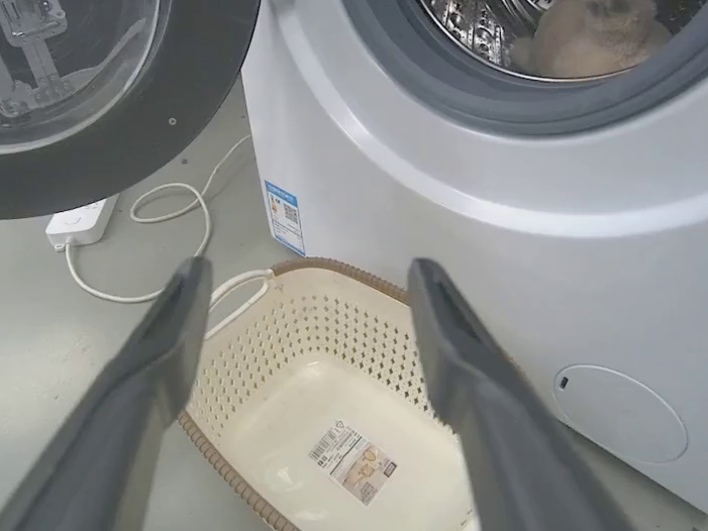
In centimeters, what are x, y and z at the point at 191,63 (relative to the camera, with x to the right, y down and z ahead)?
(-15.4, -19.3, 44.6)

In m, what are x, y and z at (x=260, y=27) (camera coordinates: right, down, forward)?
(-0.103, -0.262, 0.523)

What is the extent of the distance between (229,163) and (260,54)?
1.600 ft

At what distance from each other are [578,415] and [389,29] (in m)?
0.416

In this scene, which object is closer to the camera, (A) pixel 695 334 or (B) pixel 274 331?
(A) pixel 695 334

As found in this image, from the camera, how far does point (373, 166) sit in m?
0.517

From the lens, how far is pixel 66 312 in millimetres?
708

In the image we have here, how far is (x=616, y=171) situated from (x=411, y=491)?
35.5cm

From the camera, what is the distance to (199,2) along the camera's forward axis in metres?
0.420

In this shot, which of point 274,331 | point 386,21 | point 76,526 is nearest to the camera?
point 76,526

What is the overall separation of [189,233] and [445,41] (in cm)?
53.8

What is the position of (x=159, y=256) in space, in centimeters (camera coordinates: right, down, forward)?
(-32.6, -1.4, 79.3)

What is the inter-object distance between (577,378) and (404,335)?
165 mm

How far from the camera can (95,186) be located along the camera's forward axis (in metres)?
0.470

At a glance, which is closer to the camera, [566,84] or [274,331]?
[566,84]

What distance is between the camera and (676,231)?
1.155ft

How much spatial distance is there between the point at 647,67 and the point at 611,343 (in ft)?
0.740

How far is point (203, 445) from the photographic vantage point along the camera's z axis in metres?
0.402

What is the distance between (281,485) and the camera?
520mm

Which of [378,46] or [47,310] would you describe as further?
[47,310]

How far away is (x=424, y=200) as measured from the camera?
0.495 metres

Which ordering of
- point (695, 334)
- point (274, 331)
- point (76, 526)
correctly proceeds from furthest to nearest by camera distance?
1. point (274, 331)
2. point (695, 334)
3. point (76, 526)

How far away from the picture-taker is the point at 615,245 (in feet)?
1.273
